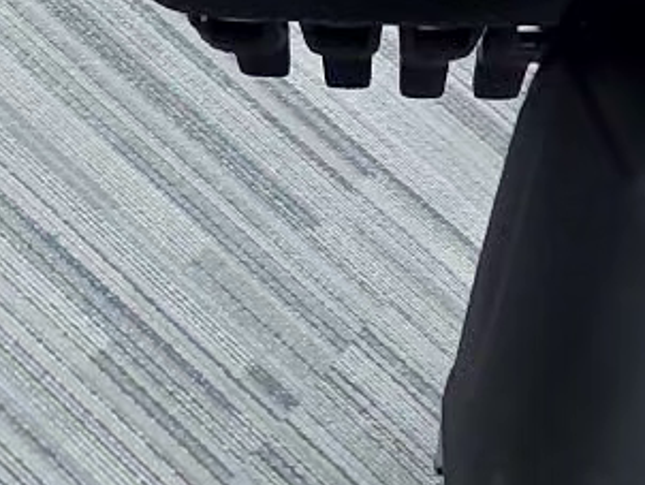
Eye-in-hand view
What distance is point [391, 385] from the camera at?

about 55.5 centimetres

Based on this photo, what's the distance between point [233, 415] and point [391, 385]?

about 13.1 centimetres

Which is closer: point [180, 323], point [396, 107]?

point [180, 323]

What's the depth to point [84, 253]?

about 55.4 centimetres

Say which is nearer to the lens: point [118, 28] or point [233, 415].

point [233, 415]

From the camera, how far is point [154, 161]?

about 58.4 centimetres

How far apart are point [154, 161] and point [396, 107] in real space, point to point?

about 23.7 centimetres

